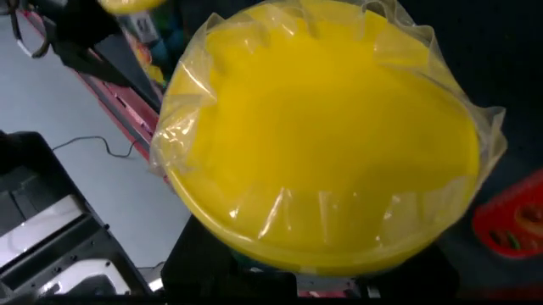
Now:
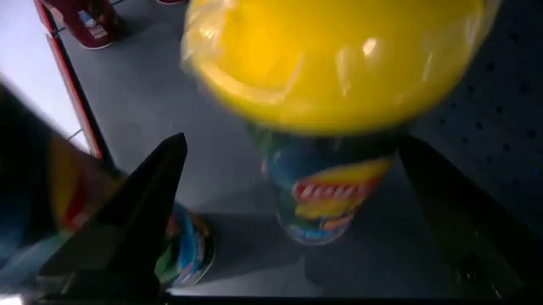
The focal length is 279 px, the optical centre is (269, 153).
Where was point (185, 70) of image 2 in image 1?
hidden
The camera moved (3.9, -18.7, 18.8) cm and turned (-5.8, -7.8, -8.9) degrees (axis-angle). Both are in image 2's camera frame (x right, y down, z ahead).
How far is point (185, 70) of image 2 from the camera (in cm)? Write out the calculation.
Match in image 1: hidden, so can't triangulate
Estimated depth ~ 34.0 cm
